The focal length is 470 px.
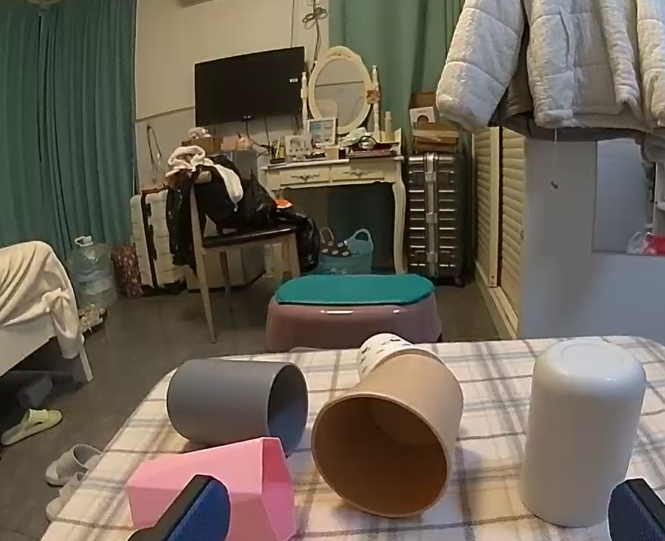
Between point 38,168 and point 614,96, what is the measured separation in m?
3.713

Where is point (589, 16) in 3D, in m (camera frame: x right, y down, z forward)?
(0.574, -0.654, 0.882)

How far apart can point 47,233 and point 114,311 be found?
1.267 m

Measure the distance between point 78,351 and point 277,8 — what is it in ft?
7.403

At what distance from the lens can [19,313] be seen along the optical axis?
132.2 centimetres

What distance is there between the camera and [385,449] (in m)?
0.309

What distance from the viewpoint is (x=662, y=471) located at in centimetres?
24.2

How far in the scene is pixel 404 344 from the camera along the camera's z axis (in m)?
0.364

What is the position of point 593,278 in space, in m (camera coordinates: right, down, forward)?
(0.739, 0.004, 1.179)

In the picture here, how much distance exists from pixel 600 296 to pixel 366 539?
121.6cm

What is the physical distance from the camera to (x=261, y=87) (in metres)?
2.699

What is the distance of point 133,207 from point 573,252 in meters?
2.453

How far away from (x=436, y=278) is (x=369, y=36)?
1.509 meters

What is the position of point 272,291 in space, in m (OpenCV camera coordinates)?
(-0.333, 0.111, 2.564)

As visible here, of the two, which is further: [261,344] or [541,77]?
[261,344]

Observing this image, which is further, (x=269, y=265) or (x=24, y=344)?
(x=269, y=265)

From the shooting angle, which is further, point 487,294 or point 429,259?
point 429,259

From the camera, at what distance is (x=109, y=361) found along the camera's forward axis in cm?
186.4

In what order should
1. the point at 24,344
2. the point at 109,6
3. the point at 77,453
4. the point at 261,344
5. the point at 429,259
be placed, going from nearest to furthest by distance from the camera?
the point at 77,453, the point at 24,344, the point at 261,344, the point at 429,259, the point at 109,6

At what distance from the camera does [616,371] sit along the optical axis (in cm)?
20.8

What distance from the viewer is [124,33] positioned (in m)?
2.854

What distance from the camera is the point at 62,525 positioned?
0.263 meters

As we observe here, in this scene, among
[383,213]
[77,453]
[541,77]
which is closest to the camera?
[541,77]
